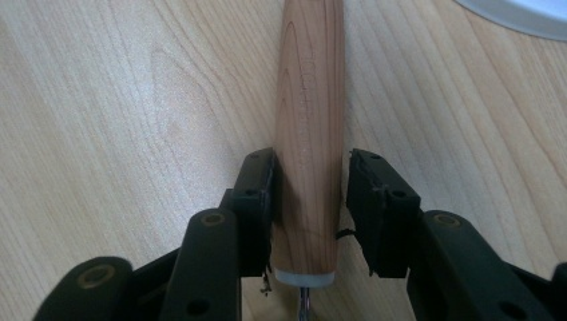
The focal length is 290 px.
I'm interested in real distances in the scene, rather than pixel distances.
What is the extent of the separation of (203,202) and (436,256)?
83 mm

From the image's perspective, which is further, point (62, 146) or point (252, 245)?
point (62, 146)

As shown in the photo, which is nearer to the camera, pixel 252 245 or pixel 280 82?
pixel 252 245

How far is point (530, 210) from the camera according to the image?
11.9cm

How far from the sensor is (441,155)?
0.117 meters

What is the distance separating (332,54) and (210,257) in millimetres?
83

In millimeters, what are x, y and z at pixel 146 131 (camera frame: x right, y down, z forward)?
(-53, -11, 112)

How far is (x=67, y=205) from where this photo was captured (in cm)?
11.2

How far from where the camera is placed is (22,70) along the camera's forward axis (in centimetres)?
11.0

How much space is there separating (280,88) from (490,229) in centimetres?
10.3

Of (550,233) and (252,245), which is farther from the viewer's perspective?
(550,233)

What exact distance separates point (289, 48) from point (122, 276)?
0.089 metres

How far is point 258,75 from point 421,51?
0.066 m

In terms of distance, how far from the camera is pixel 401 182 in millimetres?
76

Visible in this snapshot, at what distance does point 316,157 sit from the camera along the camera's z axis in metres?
0.089

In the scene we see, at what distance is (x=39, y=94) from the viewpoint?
0.110 m

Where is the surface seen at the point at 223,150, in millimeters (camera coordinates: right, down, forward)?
(-23, -4, 114)

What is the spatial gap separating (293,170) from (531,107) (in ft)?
0.344

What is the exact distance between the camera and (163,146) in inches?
4.44

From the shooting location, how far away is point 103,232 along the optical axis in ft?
0.368

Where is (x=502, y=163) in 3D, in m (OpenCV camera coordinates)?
(0.090, 0.002, 0.118)
